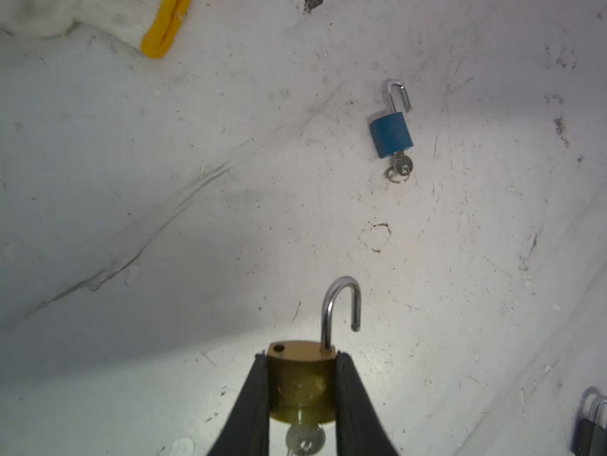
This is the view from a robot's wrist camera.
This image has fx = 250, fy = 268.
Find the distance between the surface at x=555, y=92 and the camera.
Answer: 236 mm.
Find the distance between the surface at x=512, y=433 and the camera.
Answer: 193 mm.
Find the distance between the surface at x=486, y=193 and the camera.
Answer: 206 mm.
